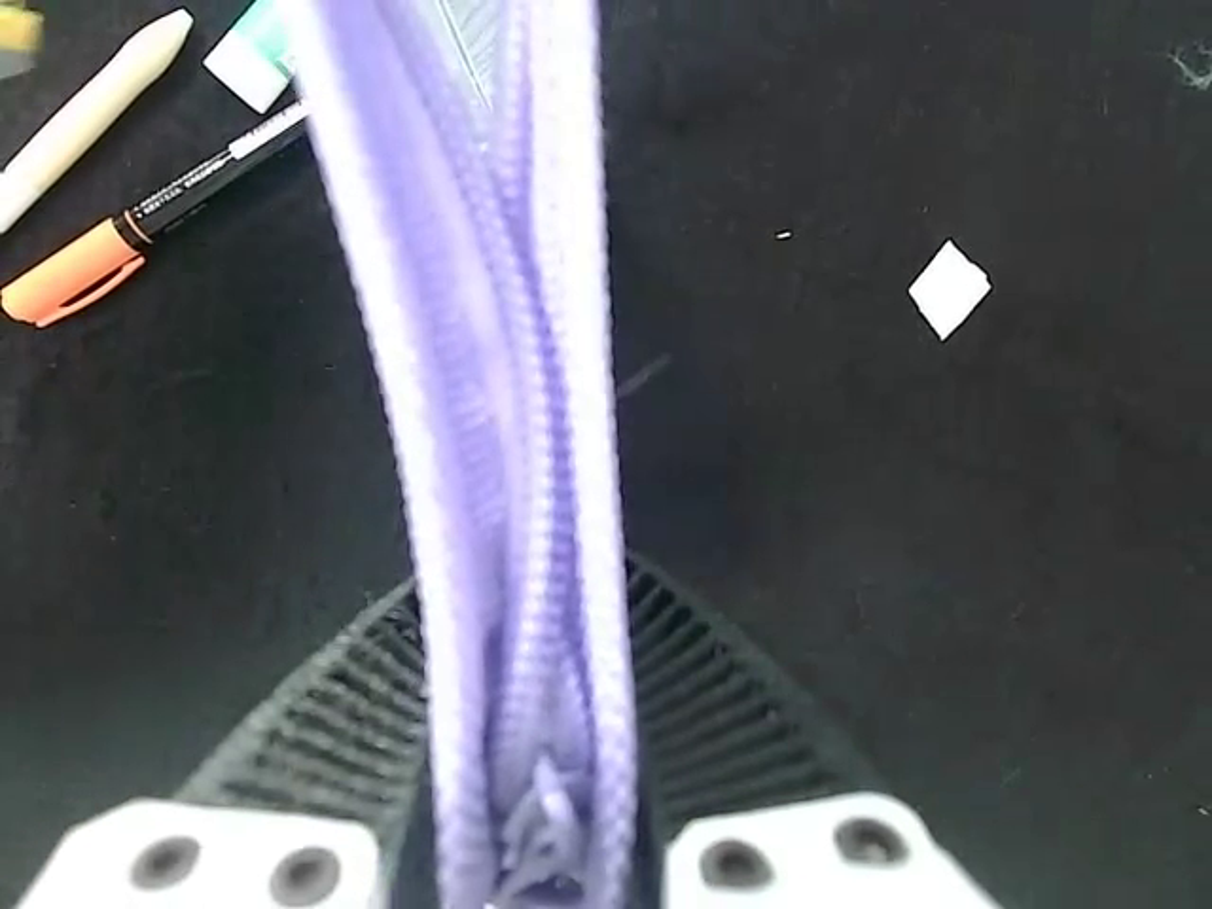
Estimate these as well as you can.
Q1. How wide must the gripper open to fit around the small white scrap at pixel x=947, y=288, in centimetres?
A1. About 2.2cm.

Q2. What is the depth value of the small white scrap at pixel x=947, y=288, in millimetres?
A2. About 273mm.

